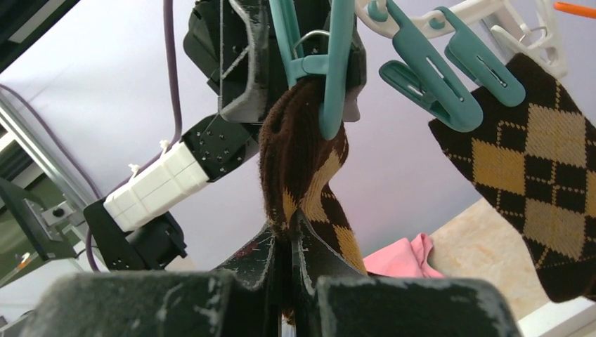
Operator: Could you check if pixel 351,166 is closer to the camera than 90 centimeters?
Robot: yes
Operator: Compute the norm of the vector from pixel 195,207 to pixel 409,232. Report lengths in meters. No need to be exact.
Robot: 0.54 meters
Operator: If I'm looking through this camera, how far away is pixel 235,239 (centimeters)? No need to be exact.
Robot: 77 centimeters
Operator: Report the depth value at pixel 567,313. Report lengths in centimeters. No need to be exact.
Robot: 34 centimeters
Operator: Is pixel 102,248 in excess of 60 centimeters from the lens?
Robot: no
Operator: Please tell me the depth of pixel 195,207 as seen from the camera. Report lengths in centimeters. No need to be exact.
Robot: 76 centimeters
